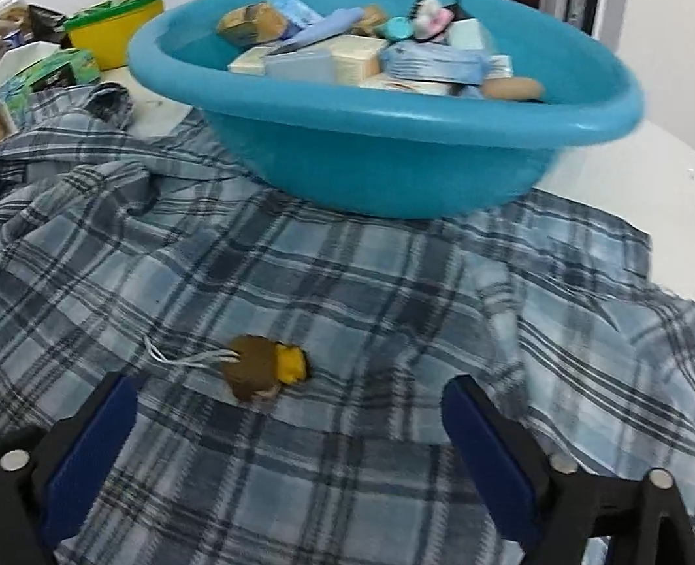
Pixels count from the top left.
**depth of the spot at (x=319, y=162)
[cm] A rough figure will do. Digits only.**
18

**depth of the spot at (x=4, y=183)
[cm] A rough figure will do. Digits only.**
22

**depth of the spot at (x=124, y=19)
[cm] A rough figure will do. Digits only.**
37

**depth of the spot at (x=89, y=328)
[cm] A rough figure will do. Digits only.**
18

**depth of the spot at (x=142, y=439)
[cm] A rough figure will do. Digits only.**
14

